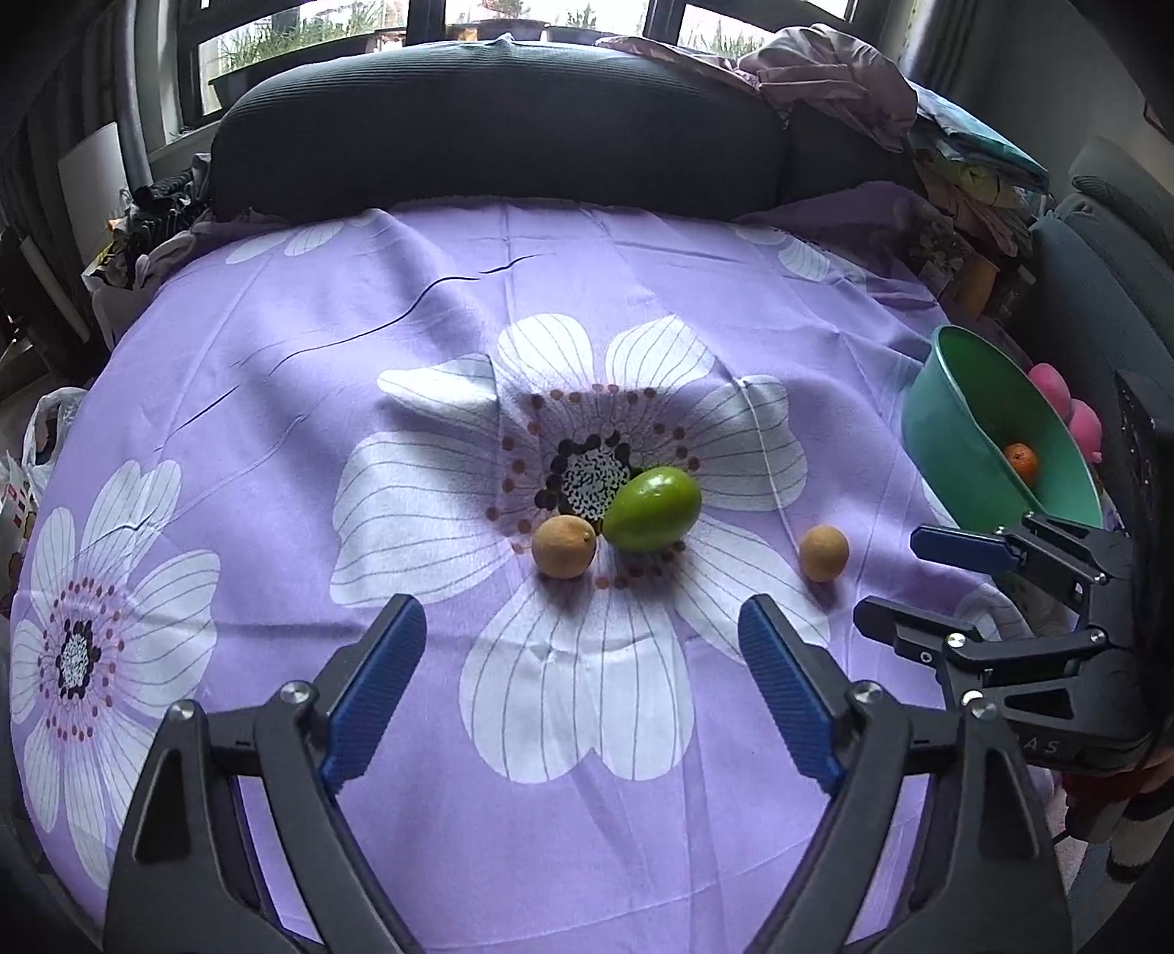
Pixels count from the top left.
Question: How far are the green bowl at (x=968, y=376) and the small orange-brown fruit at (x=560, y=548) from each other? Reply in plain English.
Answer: Estimated: 14.4 in.

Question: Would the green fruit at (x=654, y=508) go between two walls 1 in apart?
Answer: No.

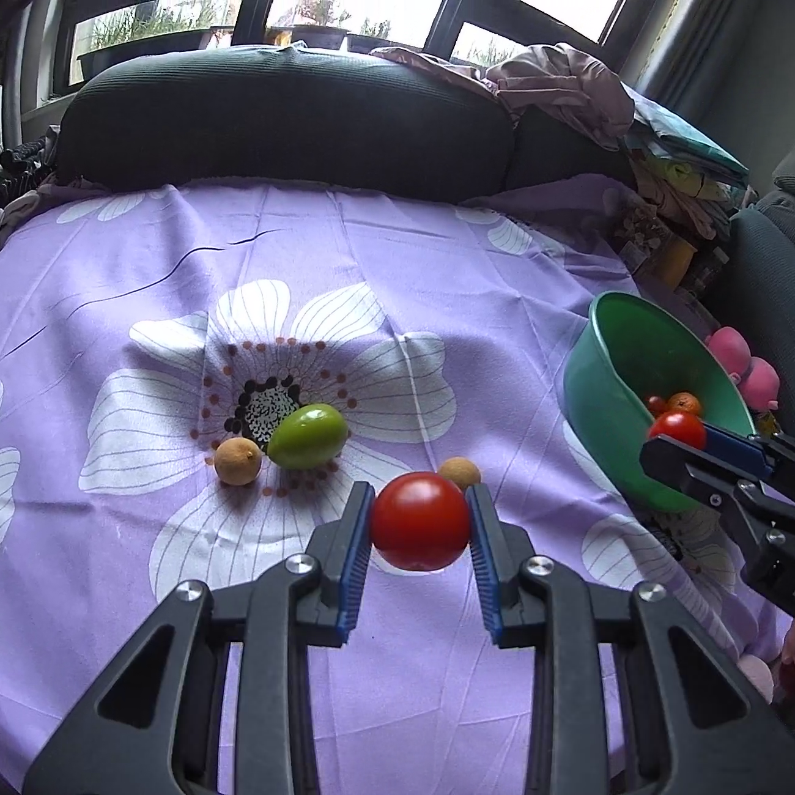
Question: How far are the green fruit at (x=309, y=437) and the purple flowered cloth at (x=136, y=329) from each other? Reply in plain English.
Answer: Estimated: 5.6 in.

